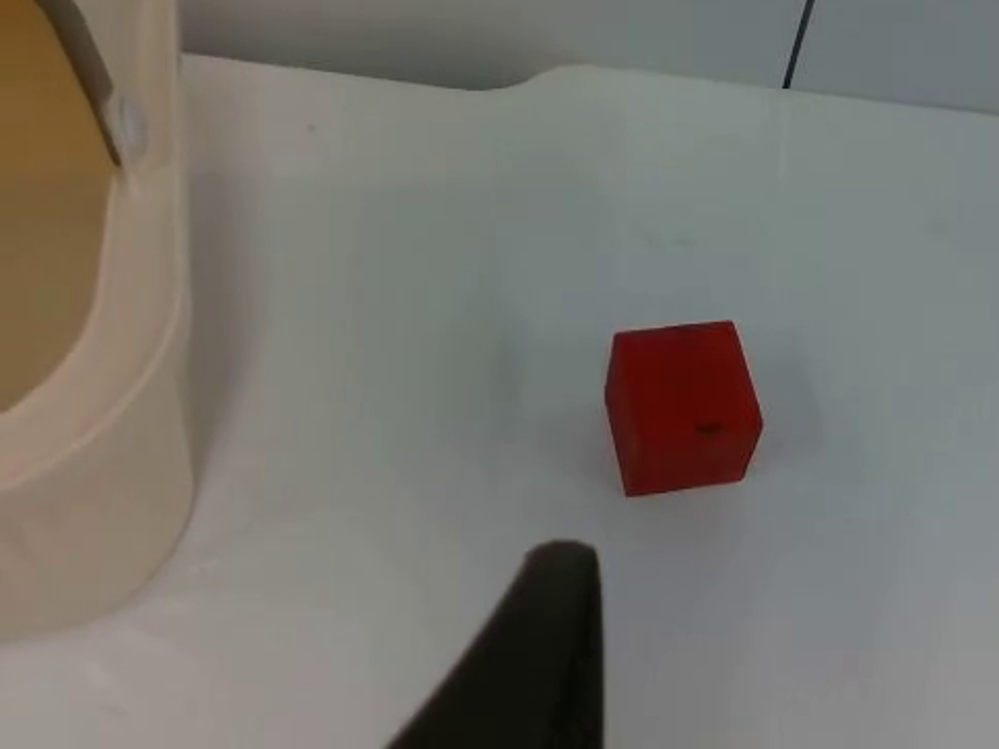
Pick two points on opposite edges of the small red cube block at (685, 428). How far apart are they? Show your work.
True size ≈ 6.4 cm
Edges: (671, 327), (694, 484)
Apparent size = √((694 - 671)² + (484 - 327)²) = 159 px
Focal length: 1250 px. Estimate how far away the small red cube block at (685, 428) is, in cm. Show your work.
Distance = focal length · true size / apparent size = 1250 · 6.4 / 159 = 50.3 cm
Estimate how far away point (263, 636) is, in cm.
45.8
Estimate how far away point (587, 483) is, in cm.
51.0
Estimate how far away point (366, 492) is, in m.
0.497
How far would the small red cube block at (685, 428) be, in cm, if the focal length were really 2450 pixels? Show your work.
Distance = focal length · true size / apparent size = 2450 · 6.4 / 159 = 98.6 cm
